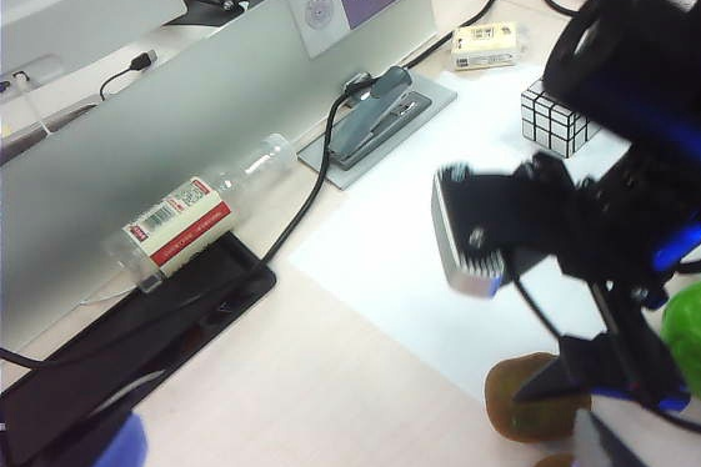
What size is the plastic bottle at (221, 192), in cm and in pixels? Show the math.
Physical size ≈ 19.7 cm
Edges: (125, 268), (287, 142)
Size in the image = √((287 − 125)² + (268 − 142)²) = 205 px
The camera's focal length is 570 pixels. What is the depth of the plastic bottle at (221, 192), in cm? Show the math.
Distance from the camera = focal length × physical size / size in the image = 570 × 19.7 / 205 = 54.8 cm
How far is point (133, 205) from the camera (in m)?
0.568
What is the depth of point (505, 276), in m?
0.273
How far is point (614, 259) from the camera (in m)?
0.289
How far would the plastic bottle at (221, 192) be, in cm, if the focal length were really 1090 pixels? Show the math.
Distance from the camera = focal length × physical size / size in the image = 1090 × 19.7 / 205 = 104.7 cm
